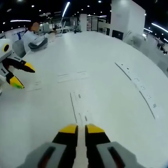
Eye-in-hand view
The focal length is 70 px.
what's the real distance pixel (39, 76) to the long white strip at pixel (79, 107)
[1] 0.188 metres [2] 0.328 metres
[1]
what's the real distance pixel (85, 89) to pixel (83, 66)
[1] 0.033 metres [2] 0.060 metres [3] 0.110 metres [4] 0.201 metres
[3]
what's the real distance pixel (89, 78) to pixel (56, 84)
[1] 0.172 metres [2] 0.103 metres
[2]
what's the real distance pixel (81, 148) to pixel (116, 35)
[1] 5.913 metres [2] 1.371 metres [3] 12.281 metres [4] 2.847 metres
[4]
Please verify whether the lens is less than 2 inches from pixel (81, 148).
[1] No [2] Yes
[1]
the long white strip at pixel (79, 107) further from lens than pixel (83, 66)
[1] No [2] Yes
[1]
